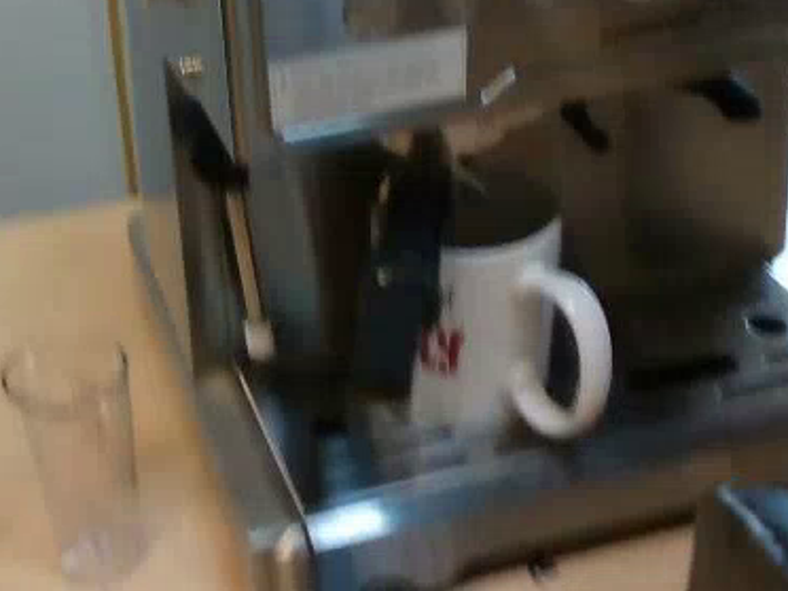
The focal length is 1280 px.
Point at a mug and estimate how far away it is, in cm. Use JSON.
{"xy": [479, 371], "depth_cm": 54.2}
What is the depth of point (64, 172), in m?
1.325
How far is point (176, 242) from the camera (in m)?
0.584
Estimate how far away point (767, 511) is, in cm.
10.9
